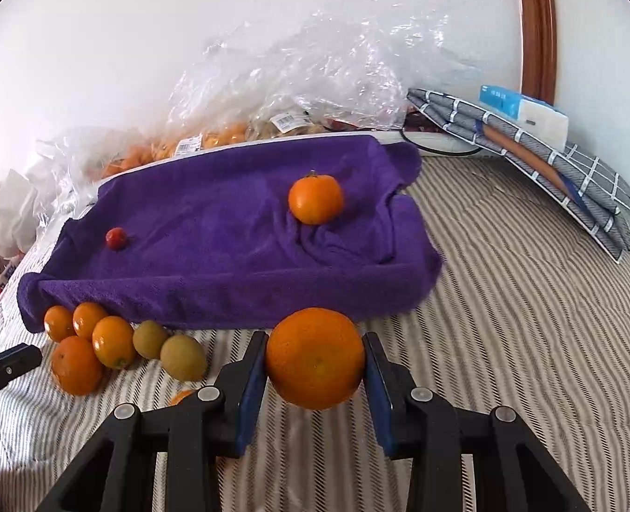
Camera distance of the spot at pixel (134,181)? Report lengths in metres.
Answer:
The depth is 0.310 metres.
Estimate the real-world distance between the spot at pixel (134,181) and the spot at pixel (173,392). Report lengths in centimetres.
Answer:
It comes to 29.0 centimetres.
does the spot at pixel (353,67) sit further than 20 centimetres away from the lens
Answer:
yes
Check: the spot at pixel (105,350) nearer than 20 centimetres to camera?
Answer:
yes
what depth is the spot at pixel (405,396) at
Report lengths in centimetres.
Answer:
Maybe 7.5 centimetres.
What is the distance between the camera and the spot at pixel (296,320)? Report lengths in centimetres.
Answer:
Somewhere near 10.7 centimetres.
